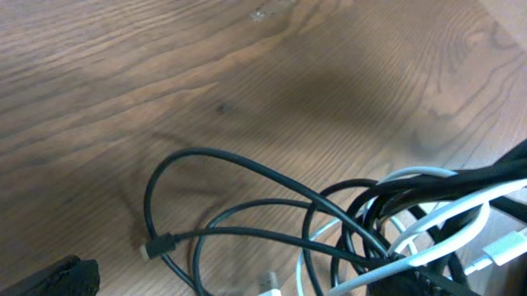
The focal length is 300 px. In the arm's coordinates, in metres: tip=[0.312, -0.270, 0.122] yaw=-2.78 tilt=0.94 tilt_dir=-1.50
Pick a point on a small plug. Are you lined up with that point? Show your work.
Small plug: pixel (160, 246)
Spot straight below the gripper: (163, 286)
Error right in the picture ≈ -0.007 m
Error up in the picture ≈ 0.025 m
Picture right, in the arm's axes = (cos(yaw), sin(yaw)) = (cos(-2.78), sin(-2.78)) = (-0.935, -0.354)
Picture up, in the arm's axes = (-sin(yaw), cos(yaw)) = (0.354, -0.935)
Move = error right * picture right + error up * picture up = -0.007 * (-0.935, -0.354) + 0.025 * (0.354, -0.935) = (0.015, -0.021) m
Target = tip + move = (0.312, -0.270) + (0.015, -0.021) = (0.327, -0.291) m
Length of the move = sqrt(0.015^2 + (-0.021)^2) = 0.026 m
Lined up (within 0.02 m)? 0.026 >= 0.02, so no
